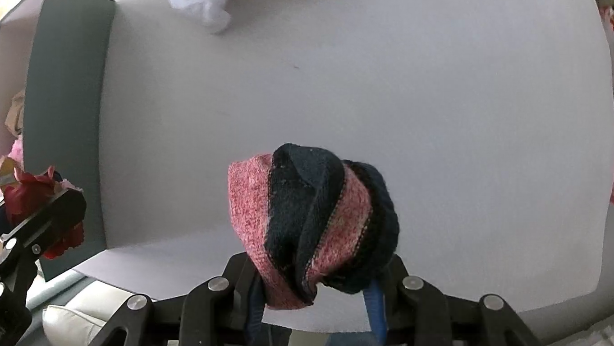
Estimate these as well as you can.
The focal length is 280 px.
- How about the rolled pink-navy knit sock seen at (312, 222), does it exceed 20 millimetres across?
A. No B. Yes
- B.
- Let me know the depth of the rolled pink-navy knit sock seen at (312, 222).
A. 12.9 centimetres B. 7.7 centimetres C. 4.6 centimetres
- B.
